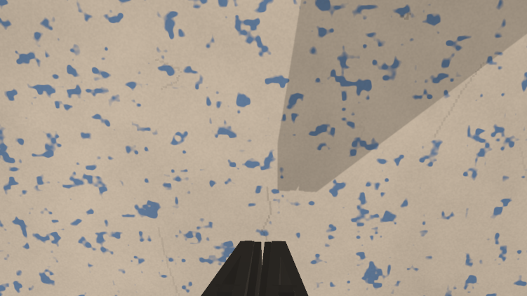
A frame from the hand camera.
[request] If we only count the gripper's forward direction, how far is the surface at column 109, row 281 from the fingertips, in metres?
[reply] About 0.03m.
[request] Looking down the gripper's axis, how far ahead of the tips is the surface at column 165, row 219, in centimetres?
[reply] About 3cm.
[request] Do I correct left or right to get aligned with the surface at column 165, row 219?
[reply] Left.
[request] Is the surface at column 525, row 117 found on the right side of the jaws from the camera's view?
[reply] Yes.
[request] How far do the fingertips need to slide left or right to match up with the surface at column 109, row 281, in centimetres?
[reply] Left 6cm.
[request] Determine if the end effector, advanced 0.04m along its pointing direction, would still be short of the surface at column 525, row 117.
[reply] No.
